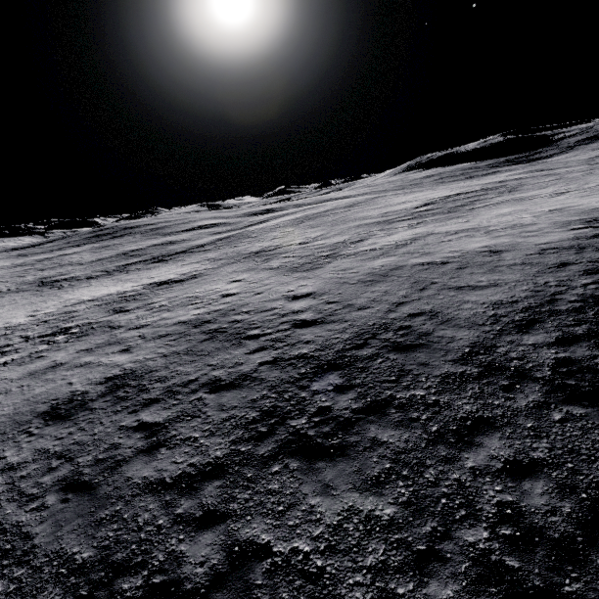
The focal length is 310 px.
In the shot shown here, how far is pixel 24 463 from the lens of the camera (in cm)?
880

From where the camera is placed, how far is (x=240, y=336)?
1301 cm

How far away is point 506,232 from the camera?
1608 centimetres

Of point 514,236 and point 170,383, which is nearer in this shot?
point 170,383

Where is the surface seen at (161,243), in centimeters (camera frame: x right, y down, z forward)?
(-2617, -1072, 6008)

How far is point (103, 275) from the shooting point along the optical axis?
41010 mm

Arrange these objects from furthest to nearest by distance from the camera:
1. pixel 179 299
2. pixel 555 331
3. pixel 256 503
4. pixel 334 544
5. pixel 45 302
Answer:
1. pixel 45 302
2. pixel 179 299
3. pixel 555 331
4. pixel 256 503
5. pixel 334 544

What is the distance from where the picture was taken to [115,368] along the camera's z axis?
12.9 metres

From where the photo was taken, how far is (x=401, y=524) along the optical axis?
5.26 meters

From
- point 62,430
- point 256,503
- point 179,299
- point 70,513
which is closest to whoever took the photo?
point 256,503

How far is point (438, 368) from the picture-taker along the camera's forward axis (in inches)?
323

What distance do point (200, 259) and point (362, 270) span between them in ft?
81.2

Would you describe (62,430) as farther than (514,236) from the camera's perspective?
No

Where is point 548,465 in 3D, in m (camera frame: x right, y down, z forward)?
(4.39, 2.92, 5.45)

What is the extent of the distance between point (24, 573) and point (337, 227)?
99.4ft

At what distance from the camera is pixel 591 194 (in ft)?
66.0

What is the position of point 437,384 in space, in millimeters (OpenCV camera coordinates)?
(3426, 2107, 7741)

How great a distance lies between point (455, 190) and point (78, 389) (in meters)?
43.5

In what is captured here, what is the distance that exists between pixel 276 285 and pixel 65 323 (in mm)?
15632

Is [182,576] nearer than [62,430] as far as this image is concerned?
Yes

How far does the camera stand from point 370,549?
5045 millimetres

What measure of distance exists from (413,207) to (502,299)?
2568cm

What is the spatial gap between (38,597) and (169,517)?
7.58ft
